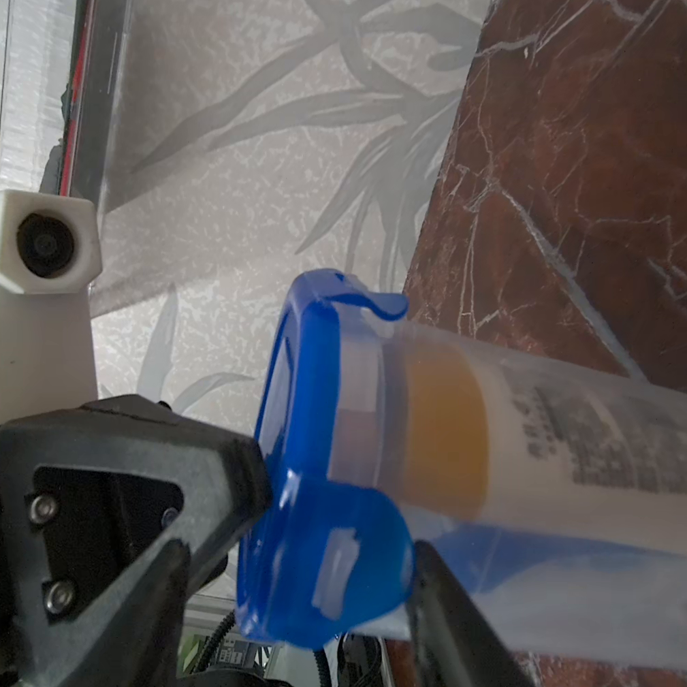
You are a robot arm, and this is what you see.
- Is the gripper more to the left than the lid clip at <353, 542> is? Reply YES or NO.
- YES.
